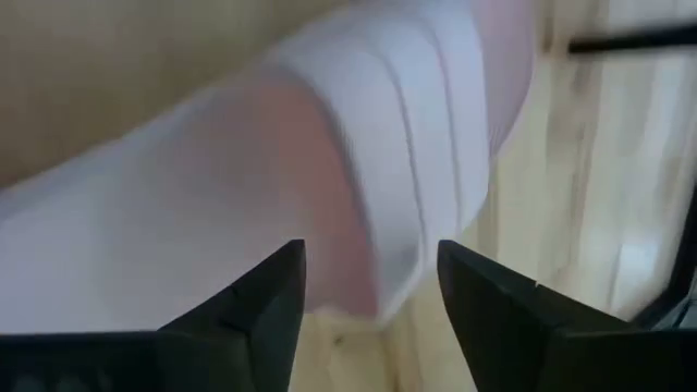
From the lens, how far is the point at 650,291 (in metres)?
0.42

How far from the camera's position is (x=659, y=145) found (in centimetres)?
31.2

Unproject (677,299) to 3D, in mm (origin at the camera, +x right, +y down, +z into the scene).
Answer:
(410, 130, 434)

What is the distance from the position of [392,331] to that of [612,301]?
0.995 ft

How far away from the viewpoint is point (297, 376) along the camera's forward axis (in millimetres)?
181

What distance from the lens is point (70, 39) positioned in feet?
0.33

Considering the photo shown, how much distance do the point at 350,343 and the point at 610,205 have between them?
26.0 centimetres

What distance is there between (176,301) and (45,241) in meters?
0.05

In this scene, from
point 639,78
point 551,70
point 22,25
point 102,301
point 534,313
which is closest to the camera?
point 534,313

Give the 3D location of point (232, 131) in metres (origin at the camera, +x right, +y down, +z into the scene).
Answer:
(-0.041, -0.023, 0.125)

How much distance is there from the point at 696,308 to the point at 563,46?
449mm

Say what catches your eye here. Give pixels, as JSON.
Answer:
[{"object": "pink slide", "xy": [359, 196]}]

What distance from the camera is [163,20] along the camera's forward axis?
11.1 cm

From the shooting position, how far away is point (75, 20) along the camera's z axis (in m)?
0.10

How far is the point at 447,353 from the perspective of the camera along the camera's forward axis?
0.24m

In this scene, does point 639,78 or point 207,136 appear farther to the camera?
point 639,78

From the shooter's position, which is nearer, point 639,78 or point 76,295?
point 76,295

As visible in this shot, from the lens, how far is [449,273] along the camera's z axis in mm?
98
